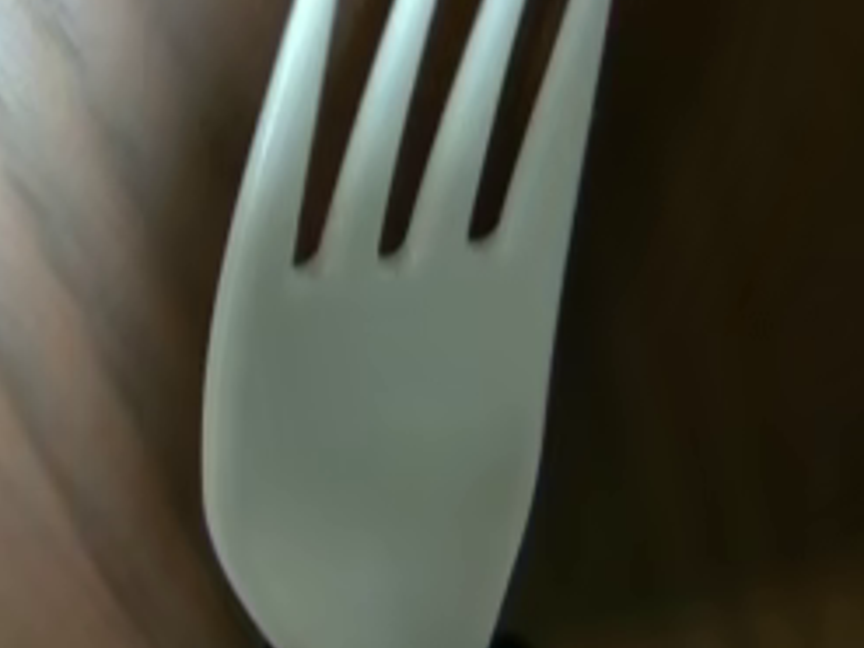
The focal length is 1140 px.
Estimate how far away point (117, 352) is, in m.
0.086
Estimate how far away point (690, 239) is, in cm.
8.4
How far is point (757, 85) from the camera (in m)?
0.079
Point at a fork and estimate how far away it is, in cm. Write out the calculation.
Pixel: (379, 366)
Opposite edges: (211, 359), (542, 411)
Span in pixels = sqrt((542 - 211)**2 + (411 - 359)**2) = 335 px
True span ~ 2.5 cm
Distance = focal length * true span / span in pixels = 1140 * 2.5 / 335 = 8.5 cm
